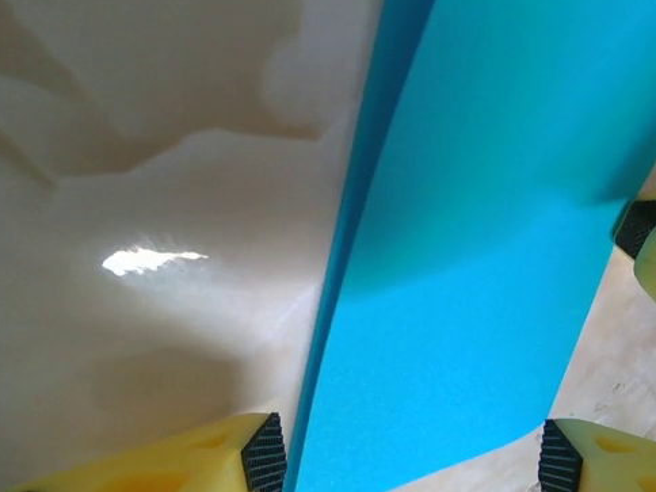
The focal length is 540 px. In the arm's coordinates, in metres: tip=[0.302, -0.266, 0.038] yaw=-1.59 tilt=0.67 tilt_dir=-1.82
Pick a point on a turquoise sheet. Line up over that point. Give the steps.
Turquoise sheet: pixel (572, 35)
Where the gripper would land: (347, 368)
Offset right in the image ≈ 0.052 m
Offset up in the image ≈ 0.057 m
Image right, in the arm's axes = (cos(yaw), sin(yaw)) = (cos(-1.59), sin(-1.59)) = (-0.019, -1.000)
Image up, in the arm's axes = (-sin(yaw), cos(yaw)) = (1.000, -0.019)
Move = offset right × image right + offset up × image up = 0.052 × (-0.019, -1.000) + 0.057 × (1.000, -0.019) = (0.056, -0.053) m
New position = tip + move = (0.302, -0.266) + (0.056, -0.053) = (0.358, -0.319) m
Length of the move = √(0.056² + (-0.053)²) = 0.077 m
Lined up to begin with (within 0.02 m)? 0.077 ≥ 0.02, so no
